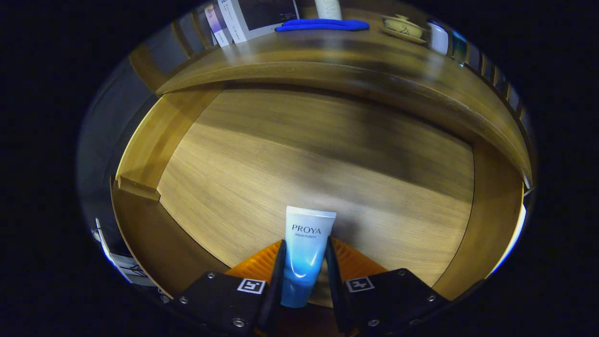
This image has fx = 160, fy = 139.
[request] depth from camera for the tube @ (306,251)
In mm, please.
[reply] 122
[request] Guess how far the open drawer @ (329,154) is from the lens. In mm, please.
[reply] 181
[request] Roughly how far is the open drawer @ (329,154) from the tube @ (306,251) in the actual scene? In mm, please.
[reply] 122
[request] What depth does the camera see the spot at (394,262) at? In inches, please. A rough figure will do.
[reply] 5
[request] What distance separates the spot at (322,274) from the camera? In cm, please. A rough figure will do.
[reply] 13
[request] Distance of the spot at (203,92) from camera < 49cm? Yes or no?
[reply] Yes.
